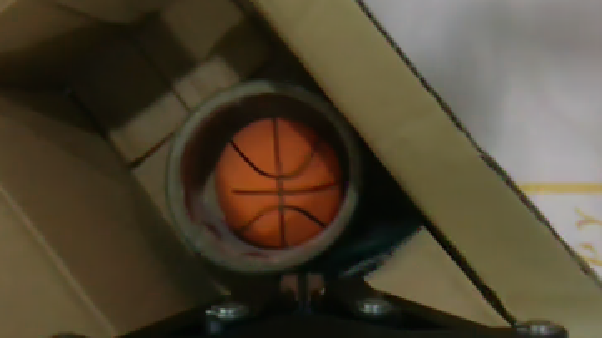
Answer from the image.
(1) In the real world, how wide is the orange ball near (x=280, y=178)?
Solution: That'd be about 5.5 centimetres.
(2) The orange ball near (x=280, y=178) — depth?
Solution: Its depth is about 32.5 centimetres.
